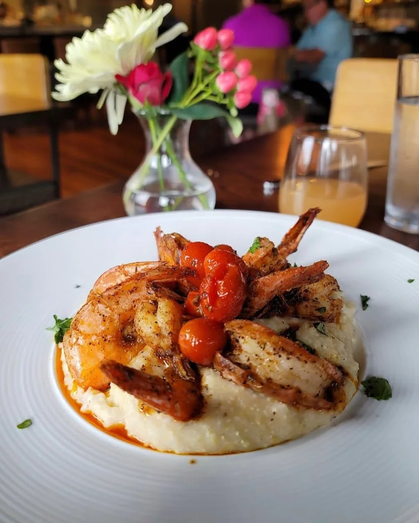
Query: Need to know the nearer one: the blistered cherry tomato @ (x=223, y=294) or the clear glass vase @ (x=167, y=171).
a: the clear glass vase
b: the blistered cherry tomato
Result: b
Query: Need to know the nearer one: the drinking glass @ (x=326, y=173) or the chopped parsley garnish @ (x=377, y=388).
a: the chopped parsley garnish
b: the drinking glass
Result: a
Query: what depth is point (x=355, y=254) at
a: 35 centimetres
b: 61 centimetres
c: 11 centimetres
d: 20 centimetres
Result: b
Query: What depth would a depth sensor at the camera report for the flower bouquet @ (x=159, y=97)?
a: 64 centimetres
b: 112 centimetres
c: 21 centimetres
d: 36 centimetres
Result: a
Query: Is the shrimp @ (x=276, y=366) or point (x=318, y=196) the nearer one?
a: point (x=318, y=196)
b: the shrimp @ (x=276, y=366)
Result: b
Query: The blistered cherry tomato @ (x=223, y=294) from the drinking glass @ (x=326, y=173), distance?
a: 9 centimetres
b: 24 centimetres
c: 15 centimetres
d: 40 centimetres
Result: b
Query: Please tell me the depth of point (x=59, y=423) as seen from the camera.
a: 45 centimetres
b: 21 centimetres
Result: a
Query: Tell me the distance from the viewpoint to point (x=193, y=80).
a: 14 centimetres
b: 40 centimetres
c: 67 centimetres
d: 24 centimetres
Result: c
